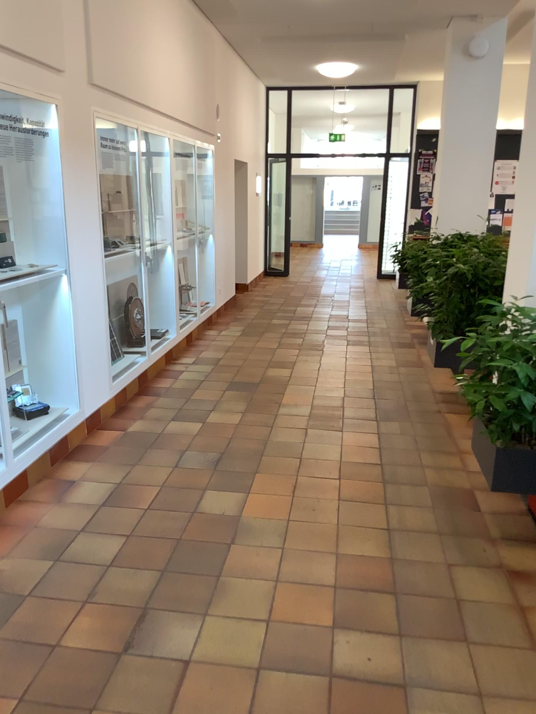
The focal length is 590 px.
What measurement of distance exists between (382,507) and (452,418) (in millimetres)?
1464

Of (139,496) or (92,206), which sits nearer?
(139,496)

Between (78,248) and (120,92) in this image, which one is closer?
(78,248)

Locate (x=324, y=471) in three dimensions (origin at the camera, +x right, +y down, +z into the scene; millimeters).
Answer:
(344, 739, 3574)

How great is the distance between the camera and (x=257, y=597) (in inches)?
97.1

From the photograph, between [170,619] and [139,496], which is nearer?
[170,619]

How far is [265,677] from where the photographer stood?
2.04m

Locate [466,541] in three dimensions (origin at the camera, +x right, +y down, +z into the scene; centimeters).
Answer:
(96, 93, 286)

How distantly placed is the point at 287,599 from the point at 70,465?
68.5 inches

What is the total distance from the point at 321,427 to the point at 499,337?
5.88 feet

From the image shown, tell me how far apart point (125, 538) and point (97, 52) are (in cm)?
312

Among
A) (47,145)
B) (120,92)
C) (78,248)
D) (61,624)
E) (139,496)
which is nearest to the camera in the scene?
(61,624)

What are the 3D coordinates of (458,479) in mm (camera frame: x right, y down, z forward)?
(1119, 766, 3467)

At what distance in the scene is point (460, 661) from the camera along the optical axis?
2.13 metres

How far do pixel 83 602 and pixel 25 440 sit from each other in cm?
140

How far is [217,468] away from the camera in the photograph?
3609 millimetres

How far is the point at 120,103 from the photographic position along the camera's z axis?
14.3 ft

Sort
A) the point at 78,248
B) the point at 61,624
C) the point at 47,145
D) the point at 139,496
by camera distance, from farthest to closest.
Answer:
the point at 78,248
the point at 47,145
the point at 139,496
the point at 61,624

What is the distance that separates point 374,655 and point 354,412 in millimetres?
2437

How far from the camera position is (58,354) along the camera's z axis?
3941mm

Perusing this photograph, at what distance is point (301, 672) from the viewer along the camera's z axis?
6.79 ft

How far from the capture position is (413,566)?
105 inches

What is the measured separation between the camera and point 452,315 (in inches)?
177
